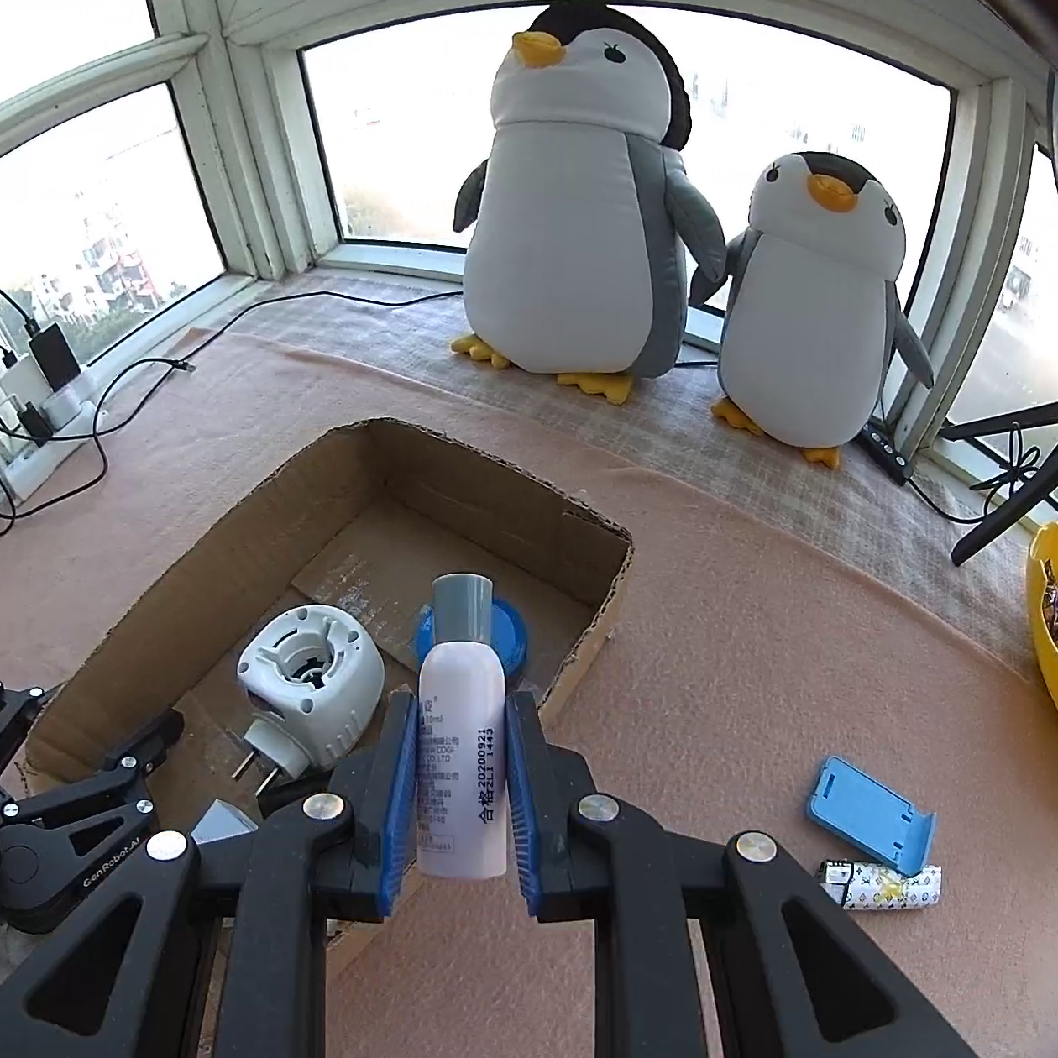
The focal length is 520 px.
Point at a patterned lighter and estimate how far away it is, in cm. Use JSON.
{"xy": [846, 887], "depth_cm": 15.0}
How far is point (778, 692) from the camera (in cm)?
21.9
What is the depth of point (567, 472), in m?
0.315
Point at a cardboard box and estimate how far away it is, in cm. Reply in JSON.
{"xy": [380, 508], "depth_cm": 30.5}
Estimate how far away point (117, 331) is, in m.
0.482
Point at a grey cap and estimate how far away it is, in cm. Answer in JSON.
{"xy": [464, 599], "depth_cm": 12.5}
